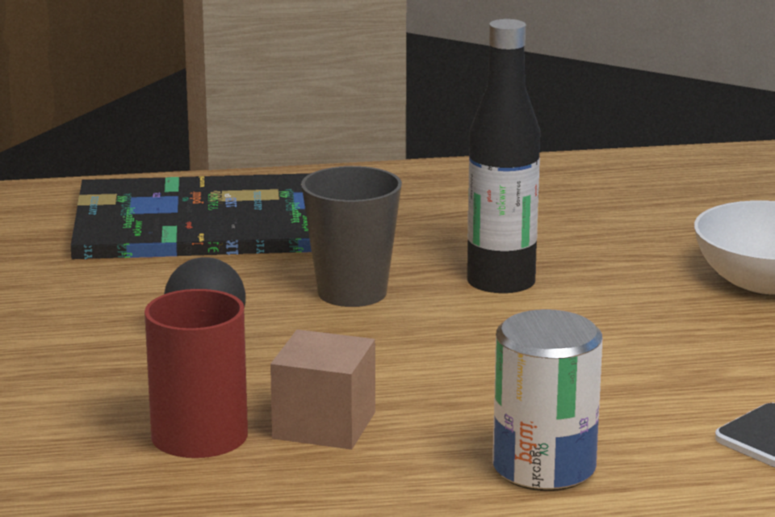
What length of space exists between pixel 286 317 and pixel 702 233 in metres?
0.38

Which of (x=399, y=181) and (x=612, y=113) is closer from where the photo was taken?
(x=399, y=181)

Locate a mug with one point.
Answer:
(196, 372)

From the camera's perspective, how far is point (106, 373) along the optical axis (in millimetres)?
1553

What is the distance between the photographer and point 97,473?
1.41 metres

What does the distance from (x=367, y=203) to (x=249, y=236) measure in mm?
193

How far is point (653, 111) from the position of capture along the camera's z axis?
5.00 m

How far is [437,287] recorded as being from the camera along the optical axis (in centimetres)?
170.7

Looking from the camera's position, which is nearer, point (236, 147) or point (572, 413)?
point (572, 413)

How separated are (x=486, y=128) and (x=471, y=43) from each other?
394.1 centimetres

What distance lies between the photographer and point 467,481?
1.40m

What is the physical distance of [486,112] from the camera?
5.408ft

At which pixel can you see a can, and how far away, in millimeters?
(546, 399), 1350 millimeters

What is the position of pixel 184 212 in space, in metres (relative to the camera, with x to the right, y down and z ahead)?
(-0.189, -0.042, 1.834)

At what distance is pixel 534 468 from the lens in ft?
4.50

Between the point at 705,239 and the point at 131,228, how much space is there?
0.52 metres

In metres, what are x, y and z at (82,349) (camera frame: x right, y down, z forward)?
(-0.246, 0.073, 1.594)

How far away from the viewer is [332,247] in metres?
1.65

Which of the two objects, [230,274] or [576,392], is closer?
[576,392]
